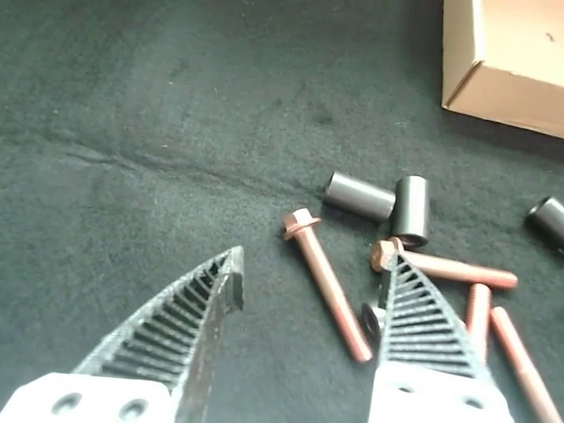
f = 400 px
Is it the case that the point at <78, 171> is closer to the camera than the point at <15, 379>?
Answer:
No.
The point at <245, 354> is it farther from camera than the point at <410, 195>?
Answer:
No.
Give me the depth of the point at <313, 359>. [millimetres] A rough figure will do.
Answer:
179
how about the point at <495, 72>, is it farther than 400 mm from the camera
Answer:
No.
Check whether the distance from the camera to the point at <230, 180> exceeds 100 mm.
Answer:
Yes.
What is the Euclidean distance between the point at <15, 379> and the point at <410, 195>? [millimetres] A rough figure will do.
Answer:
195
